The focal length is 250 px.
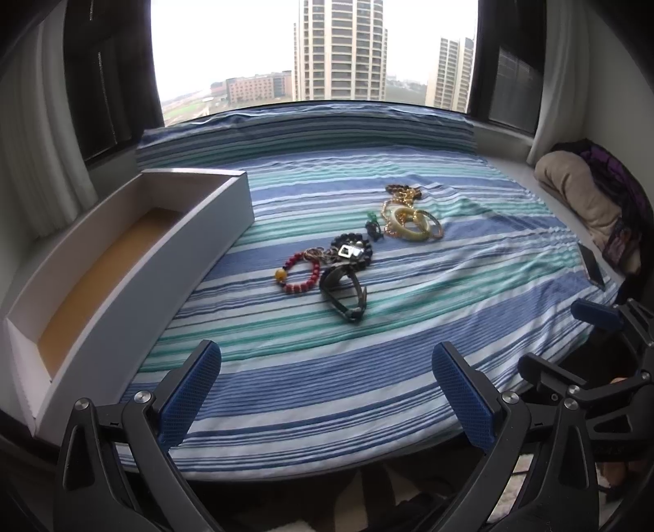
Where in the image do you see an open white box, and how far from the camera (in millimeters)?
(122, 262), 374 millimeters

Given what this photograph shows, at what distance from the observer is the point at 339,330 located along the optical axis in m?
0.30

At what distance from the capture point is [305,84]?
27.76 inches

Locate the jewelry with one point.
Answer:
(339, 262)

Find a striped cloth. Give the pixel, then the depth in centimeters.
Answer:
(408,327), 29.8 centimeters

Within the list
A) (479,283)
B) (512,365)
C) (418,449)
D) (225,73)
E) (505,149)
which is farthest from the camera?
(505,149)

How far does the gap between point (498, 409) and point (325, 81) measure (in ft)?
3.19

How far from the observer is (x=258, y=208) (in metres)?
0.48

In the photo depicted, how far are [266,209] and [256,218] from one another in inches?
1.30

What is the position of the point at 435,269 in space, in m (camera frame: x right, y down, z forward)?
(0.170, -0.004, 0.366)

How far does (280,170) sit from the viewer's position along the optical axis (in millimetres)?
605

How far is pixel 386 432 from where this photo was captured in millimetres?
212

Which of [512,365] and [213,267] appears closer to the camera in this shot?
[512,365]

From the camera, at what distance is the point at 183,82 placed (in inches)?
22.81

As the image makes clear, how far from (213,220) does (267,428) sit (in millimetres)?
285

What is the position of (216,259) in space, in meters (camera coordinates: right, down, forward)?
(-0.171, -0.020, 0.373)

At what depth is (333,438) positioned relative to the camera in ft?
0.69

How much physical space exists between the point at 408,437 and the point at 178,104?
3.440 ft

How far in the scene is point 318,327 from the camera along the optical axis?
11.85 inches

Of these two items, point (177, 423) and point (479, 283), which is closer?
point (177, 423)
